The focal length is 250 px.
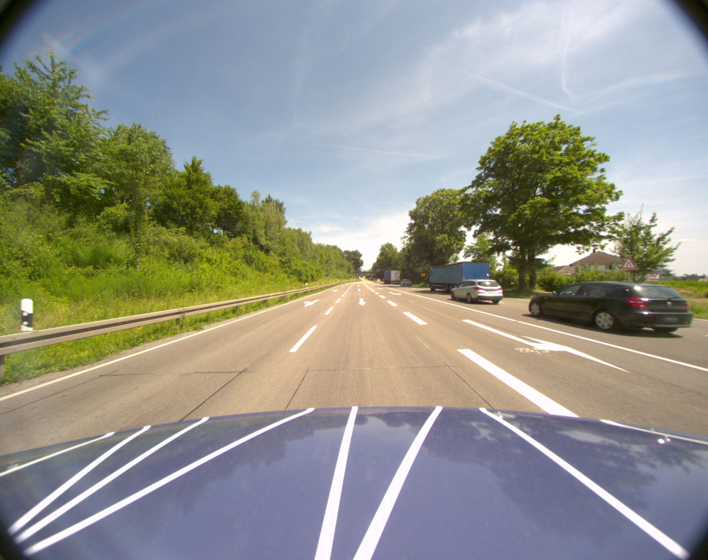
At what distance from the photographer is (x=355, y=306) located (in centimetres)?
1522

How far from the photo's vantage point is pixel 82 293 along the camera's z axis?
415 inches

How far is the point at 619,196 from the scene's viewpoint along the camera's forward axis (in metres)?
21.2

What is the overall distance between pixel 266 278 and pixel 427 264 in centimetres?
4076

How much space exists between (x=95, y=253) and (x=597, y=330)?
24.7m

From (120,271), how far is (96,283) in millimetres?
2741

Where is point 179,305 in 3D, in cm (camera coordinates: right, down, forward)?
(-851, 110, 1201)

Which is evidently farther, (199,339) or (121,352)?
(199,339)

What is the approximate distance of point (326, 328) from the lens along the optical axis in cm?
880

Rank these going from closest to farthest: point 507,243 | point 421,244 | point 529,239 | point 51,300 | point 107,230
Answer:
point 51,300 < point 107,230 < point 529,239 < point 507,243 < point 421,244

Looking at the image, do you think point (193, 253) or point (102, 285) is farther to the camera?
point (193, 253)

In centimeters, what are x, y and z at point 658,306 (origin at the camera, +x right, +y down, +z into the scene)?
(710, 57, 582)

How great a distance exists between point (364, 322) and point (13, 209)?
19.9 metres

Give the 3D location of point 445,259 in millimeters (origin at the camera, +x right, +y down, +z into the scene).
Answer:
(16586, -4274, 45551)

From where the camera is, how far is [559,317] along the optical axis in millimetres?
8423

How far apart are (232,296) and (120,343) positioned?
11200 mm

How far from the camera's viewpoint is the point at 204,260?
2299cm

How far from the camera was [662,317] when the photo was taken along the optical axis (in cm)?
577

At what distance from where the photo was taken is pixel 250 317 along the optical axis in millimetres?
11842

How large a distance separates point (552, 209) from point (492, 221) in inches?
181

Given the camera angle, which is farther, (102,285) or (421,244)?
(421,244)

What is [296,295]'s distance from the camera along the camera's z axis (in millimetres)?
23302

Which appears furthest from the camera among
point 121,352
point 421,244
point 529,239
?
point 421,244
